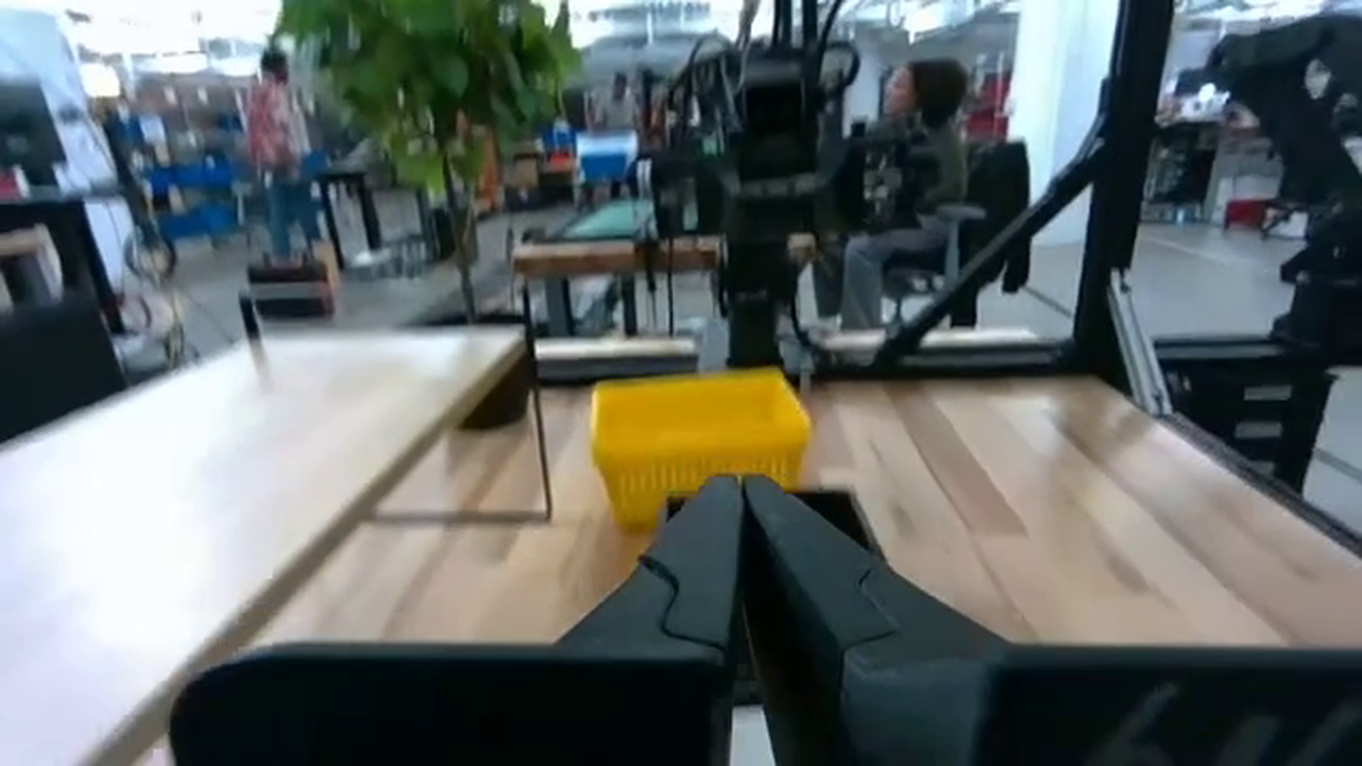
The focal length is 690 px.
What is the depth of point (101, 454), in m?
0.309
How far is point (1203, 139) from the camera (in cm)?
481.7
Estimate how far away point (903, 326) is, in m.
0.745
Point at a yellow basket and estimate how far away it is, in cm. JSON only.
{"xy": [731, 407], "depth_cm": 57.3}
